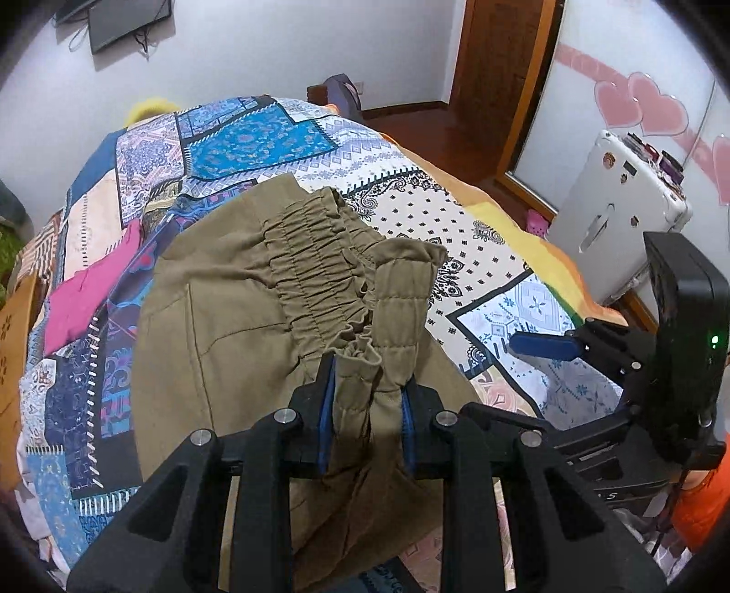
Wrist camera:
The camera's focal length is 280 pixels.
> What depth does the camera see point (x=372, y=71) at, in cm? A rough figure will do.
141 centimeters.
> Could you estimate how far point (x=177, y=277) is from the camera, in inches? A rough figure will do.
7 inches.
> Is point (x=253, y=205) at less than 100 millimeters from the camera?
No.
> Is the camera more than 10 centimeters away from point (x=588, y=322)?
Yes.
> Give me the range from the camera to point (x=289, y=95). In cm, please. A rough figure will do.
126 centimeters.
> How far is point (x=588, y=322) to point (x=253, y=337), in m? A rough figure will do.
0.24 meters.
